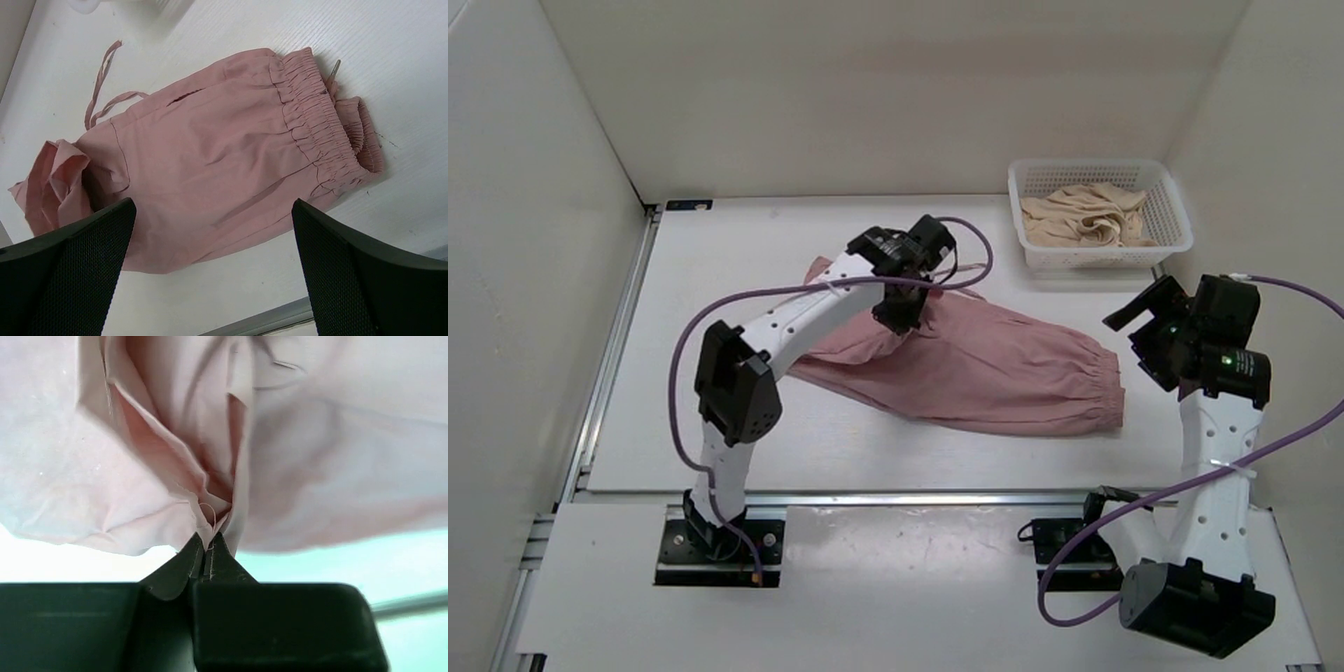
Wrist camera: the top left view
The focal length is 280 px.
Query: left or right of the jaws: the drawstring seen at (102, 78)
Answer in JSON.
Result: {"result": "left"}
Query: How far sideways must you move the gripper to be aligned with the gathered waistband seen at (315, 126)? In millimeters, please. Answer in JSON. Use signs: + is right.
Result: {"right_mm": 95}
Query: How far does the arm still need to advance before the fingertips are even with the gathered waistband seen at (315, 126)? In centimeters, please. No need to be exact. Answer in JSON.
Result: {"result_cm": 12}
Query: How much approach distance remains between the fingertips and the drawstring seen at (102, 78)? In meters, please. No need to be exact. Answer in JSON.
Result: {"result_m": 0.35}
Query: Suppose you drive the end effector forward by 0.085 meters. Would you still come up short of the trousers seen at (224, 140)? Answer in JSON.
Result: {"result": true}
